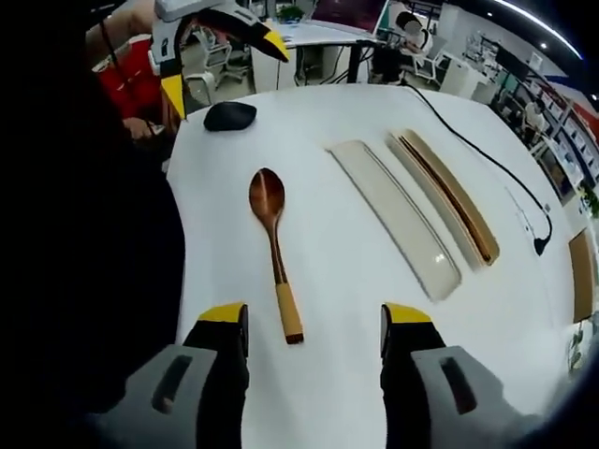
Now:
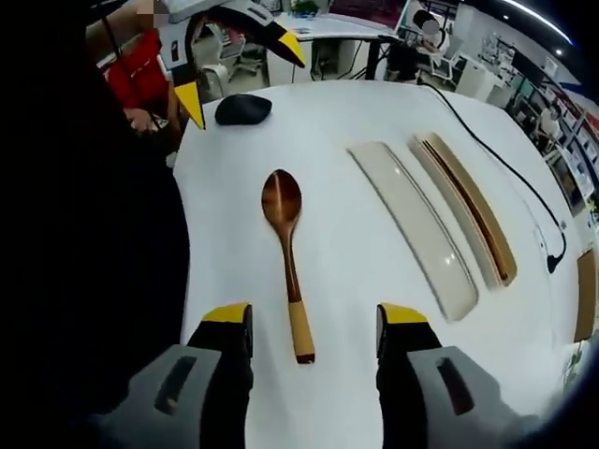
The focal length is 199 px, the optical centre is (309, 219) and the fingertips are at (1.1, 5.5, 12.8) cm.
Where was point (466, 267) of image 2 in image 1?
[447, 250]
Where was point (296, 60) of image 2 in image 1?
[281, 56]
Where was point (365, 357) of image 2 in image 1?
[360, 347]
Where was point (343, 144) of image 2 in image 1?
[323, 144]
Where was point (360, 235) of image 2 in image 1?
[341, 224]
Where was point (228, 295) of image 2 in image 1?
[223, 294]
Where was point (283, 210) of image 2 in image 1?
[268, 204]
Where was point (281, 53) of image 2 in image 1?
[266, 51]
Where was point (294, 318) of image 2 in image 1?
[281, 298]
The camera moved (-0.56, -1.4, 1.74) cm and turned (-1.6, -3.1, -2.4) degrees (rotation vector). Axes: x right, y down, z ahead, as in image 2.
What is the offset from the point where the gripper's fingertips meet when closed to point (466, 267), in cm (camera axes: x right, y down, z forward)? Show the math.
Same point in image 1: (447, 250)
Lens distortion: too large to triangulate
Estimated depth ≈ 16.8 cm
Right of the camera ≈ 17.8 cm
Down from the camera ≈ 5.4 cm
Offset = (right, down, depth) - fingertips = (17.8, 5.4, 16.8) - (1.1, 5.5, 12.8) = (16.7, -0.1, 4.0) cm
Is that point where the fingertips would close? no
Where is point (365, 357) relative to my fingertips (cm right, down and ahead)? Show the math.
Same point in image 1: (360, 347)
Lens distortion: too large to triangulate
Estimated depth ≈ 13.5 cm
Right of the camera ≈ 4.8 cm
Down from the camera ≈ 11.9 cm
Offset = (right, down, depth) - fingertips = (4.8, 11.9, 13.5) - (1.1, 5.5, 12.8) = (3.7, 6.4, 0.7) cm
Is that point where the fingertips would close? no
